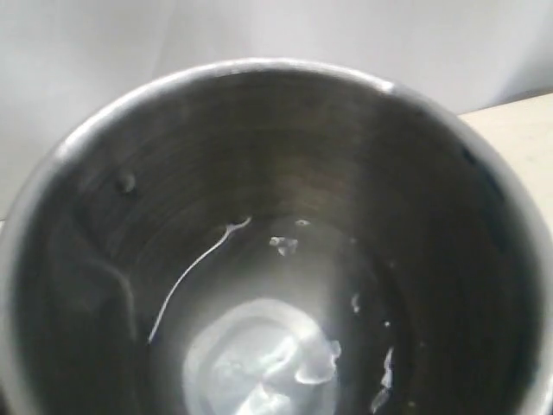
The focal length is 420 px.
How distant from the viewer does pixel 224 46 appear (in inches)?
7.87

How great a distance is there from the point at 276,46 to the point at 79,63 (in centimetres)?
9.0

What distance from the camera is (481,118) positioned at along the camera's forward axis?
0.284 meters

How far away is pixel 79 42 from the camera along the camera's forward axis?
0.177m

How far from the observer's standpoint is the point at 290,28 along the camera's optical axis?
20.7 centimetres

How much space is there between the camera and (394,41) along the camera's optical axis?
238 mm

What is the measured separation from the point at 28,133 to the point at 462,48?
245mm

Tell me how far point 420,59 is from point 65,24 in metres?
0.190

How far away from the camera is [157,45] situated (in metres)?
0.190

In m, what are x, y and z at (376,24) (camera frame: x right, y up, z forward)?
(0.053, 0.086, 0.224)

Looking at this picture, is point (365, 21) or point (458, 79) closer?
point (365, 21)

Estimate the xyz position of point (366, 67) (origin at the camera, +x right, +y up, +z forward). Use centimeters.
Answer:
(5.2, 6.9, 24.3)

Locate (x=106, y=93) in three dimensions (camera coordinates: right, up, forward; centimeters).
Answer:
(-7.8, 4.4, 19.8)

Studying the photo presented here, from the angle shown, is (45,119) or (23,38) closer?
(23,38)

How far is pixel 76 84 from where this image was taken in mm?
190

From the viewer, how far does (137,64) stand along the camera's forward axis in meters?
0.193

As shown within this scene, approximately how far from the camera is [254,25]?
7.84 inches

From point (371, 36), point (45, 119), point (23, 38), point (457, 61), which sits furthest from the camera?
point (457, 61)

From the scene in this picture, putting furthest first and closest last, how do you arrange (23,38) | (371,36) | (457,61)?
(457,61) > (371,36) > (23,38)

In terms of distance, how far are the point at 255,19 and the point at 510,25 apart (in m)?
0.166

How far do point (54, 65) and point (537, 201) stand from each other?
0.252m

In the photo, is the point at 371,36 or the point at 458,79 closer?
the point at 371,36
